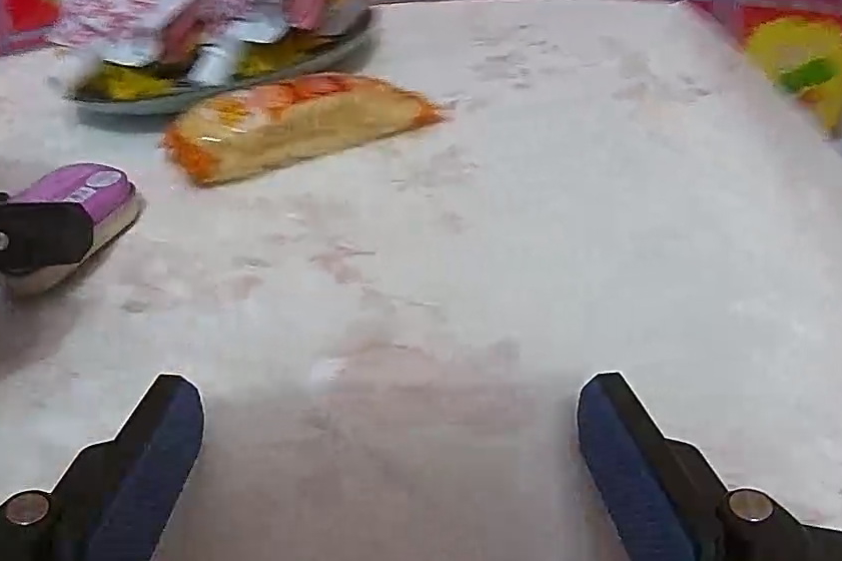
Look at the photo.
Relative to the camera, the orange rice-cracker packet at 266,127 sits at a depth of 21.2 cm.
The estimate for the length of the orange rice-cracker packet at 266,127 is 9.0 cm.
